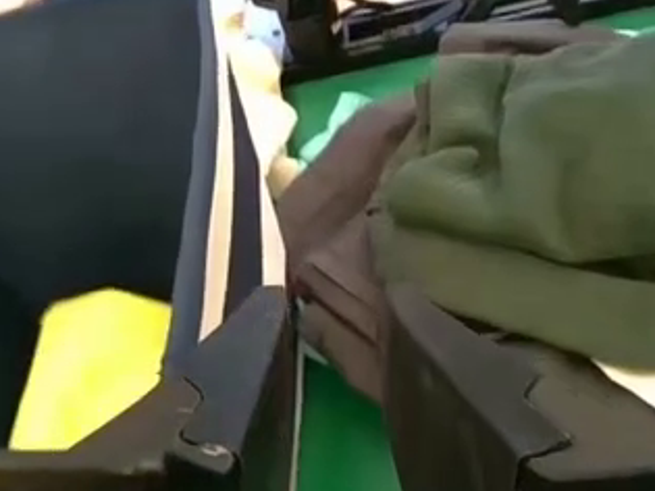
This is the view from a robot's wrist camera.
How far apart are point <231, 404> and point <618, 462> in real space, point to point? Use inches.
1.4
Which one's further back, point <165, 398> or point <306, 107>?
point <306, 107>
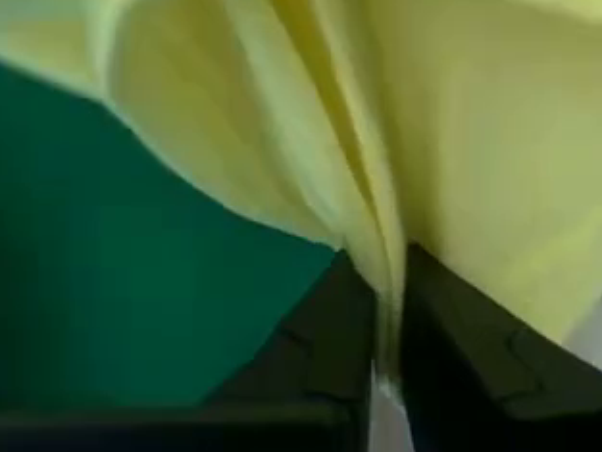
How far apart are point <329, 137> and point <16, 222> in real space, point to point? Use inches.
2.7
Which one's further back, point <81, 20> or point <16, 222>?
point <16, 222>
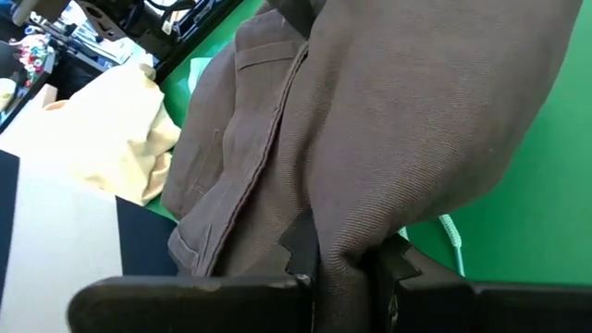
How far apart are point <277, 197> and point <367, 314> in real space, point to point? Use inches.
2.1
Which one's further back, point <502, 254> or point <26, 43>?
point <26, 43>
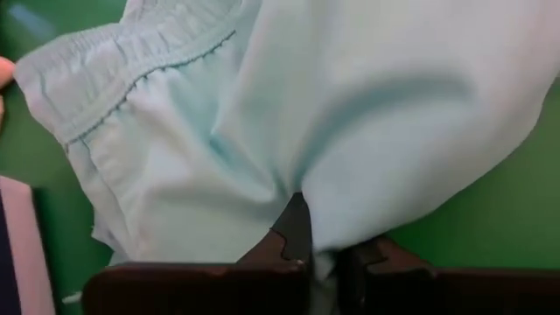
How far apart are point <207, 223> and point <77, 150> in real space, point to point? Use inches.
3.7
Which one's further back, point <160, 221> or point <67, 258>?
point <67, 258>
